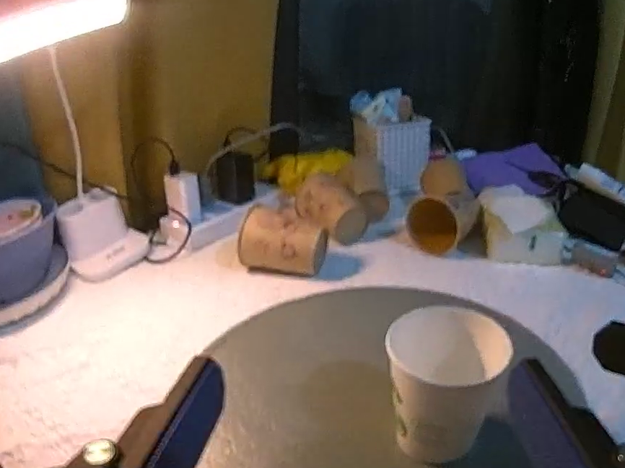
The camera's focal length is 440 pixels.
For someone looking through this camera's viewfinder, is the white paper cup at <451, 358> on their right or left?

Right

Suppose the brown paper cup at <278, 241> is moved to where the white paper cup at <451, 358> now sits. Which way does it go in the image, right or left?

Right

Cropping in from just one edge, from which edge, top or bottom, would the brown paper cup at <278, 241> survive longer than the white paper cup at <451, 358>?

Bottom

